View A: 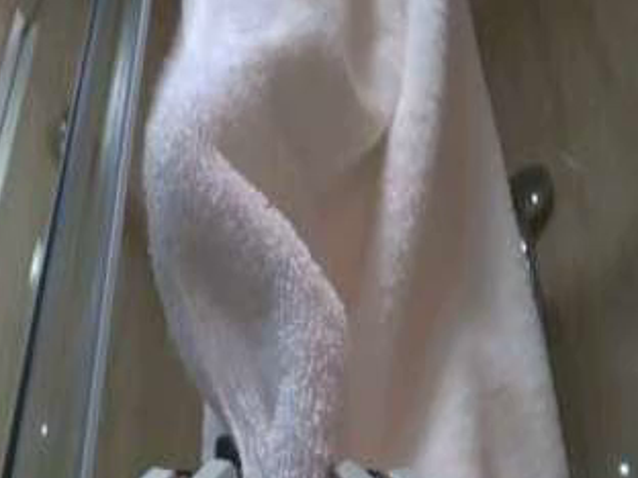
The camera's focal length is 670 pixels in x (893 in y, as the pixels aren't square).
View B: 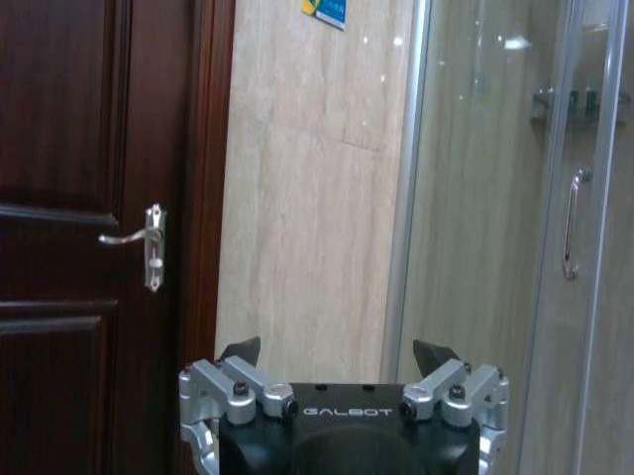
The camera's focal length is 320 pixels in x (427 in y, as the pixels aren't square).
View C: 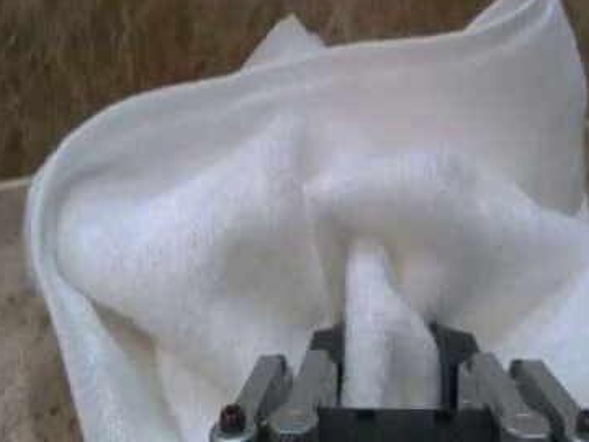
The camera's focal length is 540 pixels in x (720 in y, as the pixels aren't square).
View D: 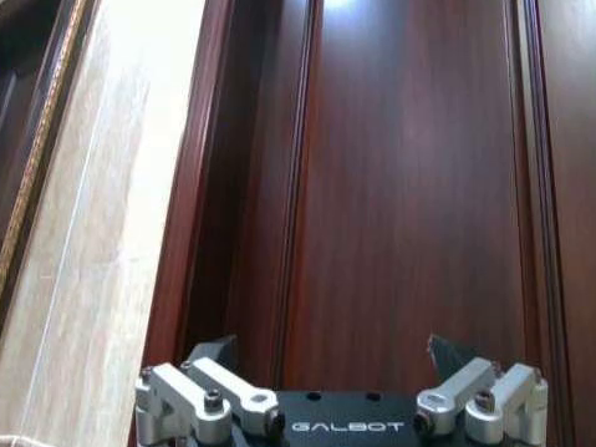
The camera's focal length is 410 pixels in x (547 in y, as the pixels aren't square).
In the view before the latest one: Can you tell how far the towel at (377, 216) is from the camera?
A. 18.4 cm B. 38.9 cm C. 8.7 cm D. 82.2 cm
A.
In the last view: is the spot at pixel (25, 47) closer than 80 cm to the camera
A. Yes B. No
B.
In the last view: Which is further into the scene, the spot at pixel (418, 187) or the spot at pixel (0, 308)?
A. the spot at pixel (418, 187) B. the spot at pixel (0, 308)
B.
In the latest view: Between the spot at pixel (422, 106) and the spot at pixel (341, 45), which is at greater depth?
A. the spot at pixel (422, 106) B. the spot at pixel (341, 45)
B.
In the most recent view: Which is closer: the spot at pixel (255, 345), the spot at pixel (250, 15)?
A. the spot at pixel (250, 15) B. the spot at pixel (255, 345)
B.
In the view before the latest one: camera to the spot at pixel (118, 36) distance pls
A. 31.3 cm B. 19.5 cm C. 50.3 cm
A.
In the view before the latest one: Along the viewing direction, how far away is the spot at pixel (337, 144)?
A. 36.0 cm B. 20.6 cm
B.
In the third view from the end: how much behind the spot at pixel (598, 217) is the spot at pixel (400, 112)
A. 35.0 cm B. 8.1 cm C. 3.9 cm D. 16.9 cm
A.
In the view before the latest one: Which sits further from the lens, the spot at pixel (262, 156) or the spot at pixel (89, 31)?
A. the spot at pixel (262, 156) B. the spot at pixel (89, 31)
B.
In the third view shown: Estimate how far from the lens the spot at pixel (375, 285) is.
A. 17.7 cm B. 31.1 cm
A.
